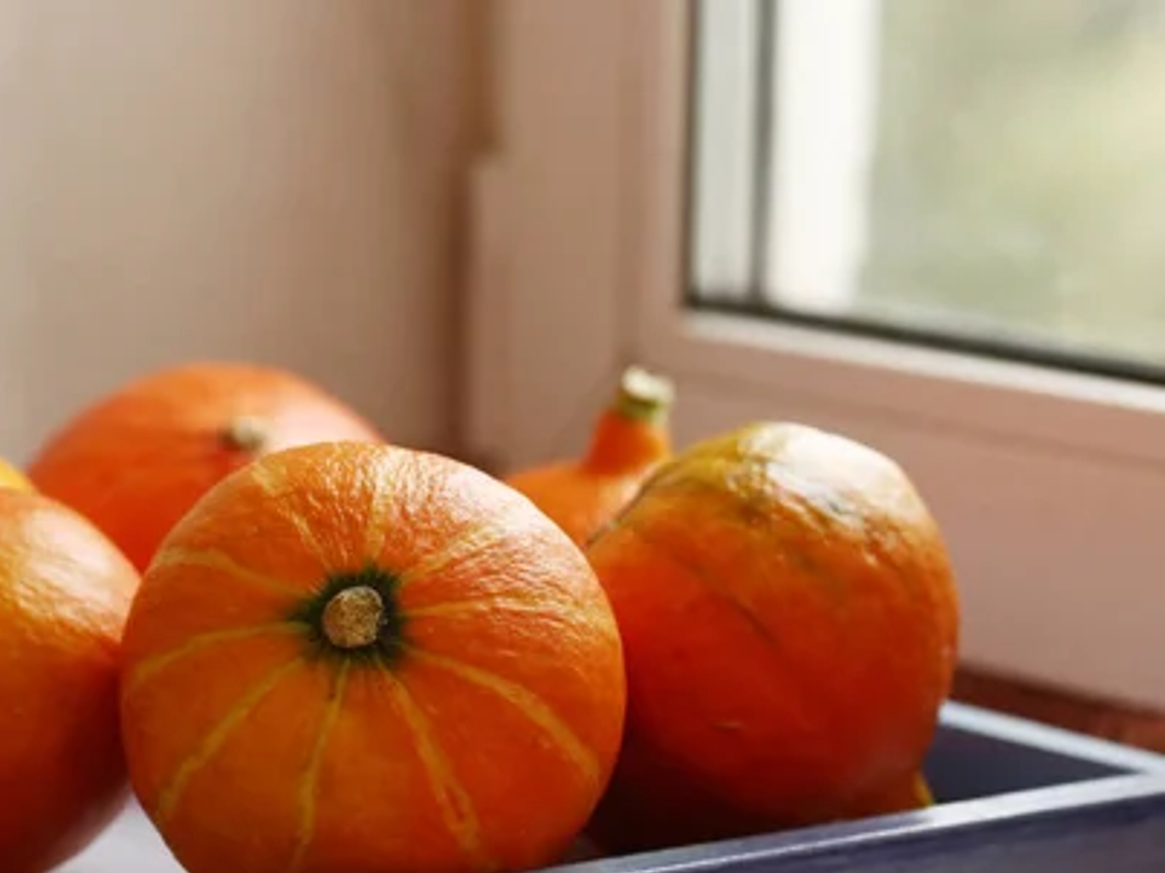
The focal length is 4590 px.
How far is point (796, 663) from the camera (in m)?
1.194
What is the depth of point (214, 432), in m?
1.351
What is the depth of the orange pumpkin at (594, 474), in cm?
130.1
